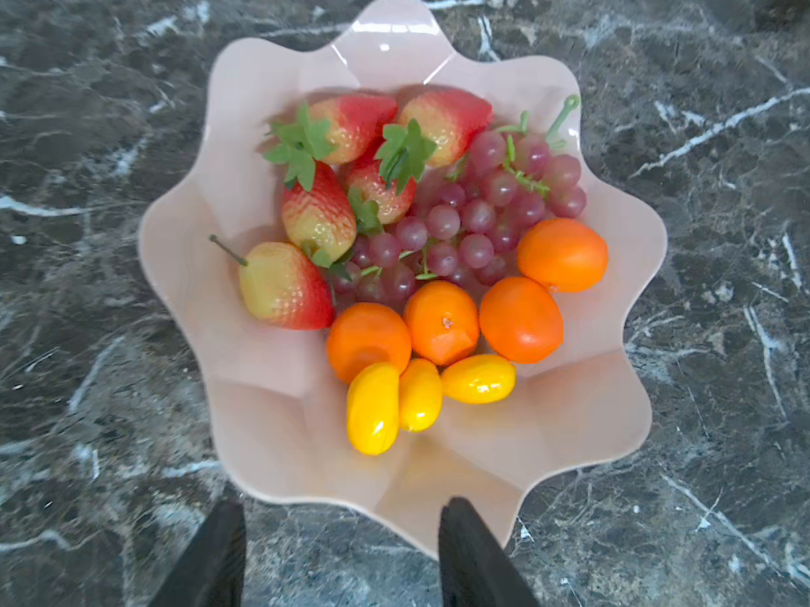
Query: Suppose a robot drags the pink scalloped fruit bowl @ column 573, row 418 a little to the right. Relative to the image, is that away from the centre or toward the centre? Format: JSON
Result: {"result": "away from the centre"}
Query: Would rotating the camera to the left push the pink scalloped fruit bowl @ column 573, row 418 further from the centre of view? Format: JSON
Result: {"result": "yes"}
